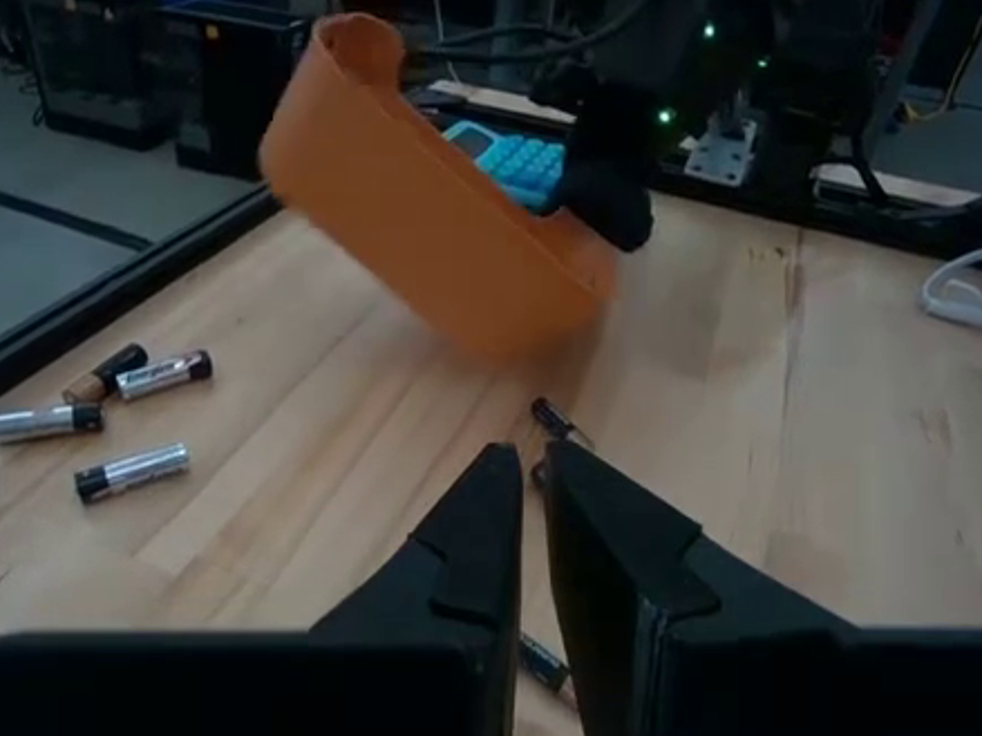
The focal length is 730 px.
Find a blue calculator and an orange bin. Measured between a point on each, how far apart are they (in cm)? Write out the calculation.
Blue calculator: pixel (513, 157), depth ~ 63.2 cm
Orange bin: pixel (504, 274), depth ~ 37.3 cm
Gap in the image plane ~ 13.1 cm
Depth gap = 63.2 - 37.3 = 25.9 cm
Total distance = sqrt(gap in the image plane**2 + depth gap**2) = sqrt(13.1**2 + 25.9**2) = 29.0 cm
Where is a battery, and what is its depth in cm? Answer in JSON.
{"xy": [162, 464], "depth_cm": 33.9}
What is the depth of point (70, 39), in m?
2.533
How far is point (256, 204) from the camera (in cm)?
55.3
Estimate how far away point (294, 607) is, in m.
0.295
